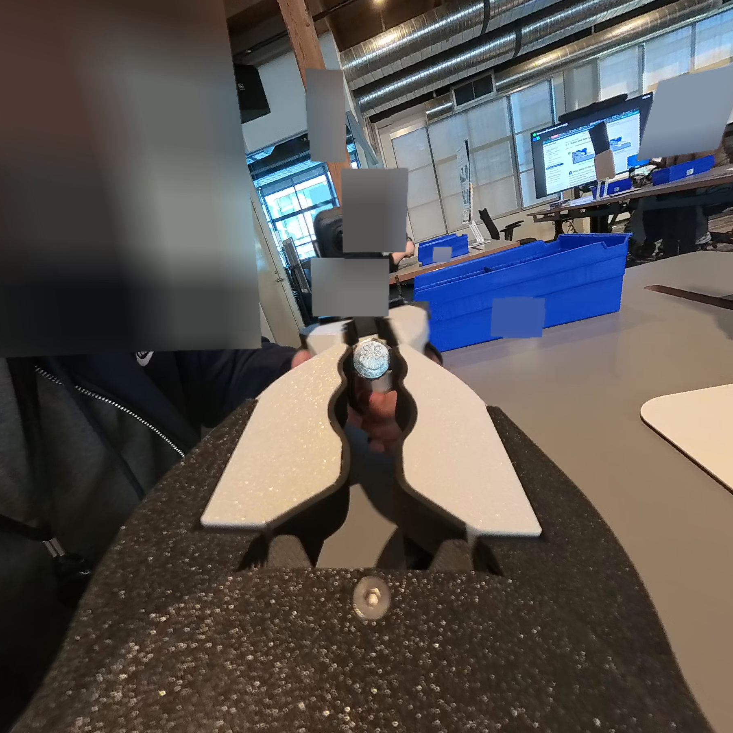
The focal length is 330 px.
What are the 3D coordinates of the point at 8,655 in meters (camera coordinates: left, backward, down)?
(0.215, -0.198, 0.174)

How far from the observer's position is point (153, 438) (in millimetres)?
329

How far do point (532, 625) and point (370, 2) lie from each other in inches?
215.72

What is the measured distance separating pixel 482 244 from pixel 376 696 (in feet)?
7.69

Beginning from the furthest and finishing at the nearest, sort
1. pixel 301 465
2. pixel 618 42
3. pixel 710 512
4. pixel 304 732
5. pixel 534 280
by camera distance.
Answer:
pixel 618 42
pixel 534 280
pixel 710 512
pixel 301 465
pixel 304 732

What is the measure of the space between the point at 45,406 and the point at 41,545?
101 mm

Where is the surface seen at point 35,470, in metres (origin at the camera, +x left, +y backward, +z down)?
(0.239, -0.238, 0.075)

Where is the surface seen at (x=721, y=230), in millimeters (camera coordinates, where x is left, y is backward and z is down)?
(-3873, -3551, -1479)

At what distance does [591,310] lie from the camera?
46.0 centimetres

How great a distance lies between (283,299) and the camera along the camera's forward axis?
4.32 metres

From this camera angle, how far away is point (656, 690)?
45 mm

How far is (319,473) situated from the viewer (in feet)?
0.24

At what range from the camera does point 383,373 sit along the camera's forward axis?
0.14 metres

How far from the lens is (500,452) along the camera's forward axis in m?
0.08

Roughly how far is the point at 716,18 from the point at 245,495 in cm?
858.7

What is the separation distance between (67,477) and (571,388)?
1.444 ft

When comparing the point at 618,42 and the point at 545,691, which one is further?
the point at 618,42

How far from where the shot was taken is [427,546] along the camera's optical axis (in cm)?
7.3

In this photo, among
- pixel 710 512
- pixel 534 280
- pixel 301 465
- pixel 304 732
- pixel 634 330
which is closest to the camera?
pixel 304 732

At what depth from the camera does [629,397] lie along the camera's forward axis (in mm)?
280

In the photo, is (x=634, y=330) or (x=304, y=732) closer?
(x=304, y=732)
